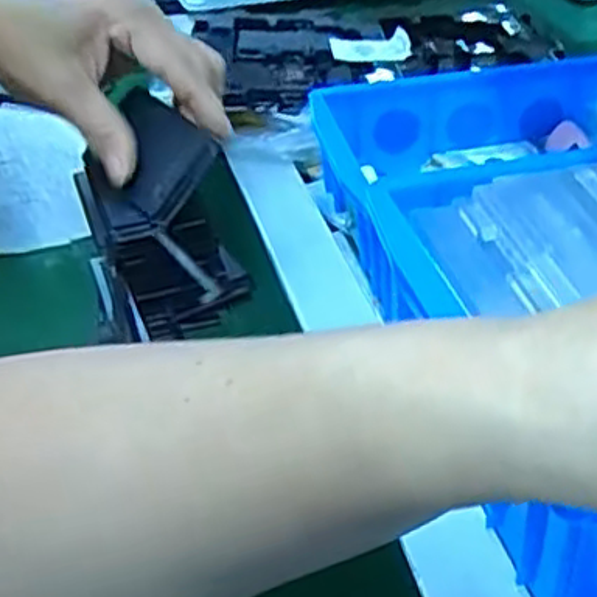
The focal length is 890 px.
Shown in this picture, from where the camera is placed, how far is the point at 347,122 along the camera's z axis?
0.53m

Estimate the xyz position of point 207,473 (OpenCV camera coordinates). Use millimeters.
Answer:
(-21, 41, 213)

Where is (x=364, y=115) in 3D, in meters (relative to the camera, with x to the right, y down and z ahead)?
(0.041, -0.106, 0.536)

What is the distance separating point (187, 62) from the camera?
44.2 cm

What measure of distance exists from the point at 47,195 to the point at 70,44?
0.14m

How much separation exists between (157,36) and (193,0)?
0.37 meters

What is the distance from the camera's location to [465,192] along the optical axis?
403 mm

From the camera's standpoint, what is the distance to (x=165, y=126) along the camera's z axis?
45.9 cm

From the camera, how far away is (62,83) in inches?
18.28

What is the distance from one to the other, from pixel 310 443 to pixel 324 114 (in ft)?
1.14

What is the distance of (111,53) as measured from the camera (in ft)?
1.51

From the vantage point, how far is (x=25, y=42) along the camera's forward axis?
457 millimetres

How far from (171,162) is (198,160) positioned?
1.5cm

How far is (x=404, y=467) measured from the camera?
19.6 cm

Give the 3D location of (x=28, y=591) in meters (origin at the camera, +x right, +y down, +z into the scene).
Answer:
(-0.067, 0.074, 0.232)

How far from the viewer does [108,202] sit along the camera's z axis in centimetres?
45.6

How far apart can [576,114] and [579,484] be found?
1.398ft
